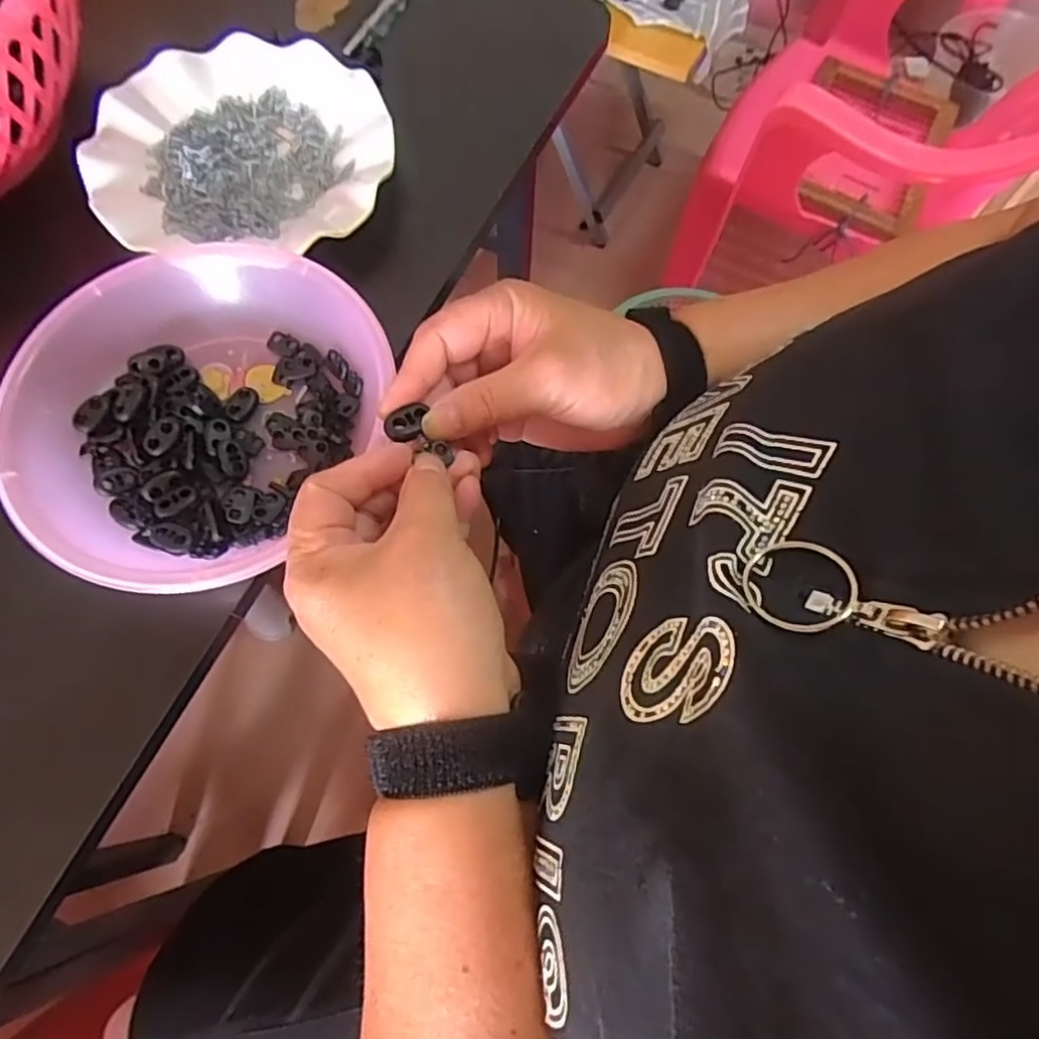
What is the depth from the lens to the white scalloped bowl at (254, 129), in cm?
41.3
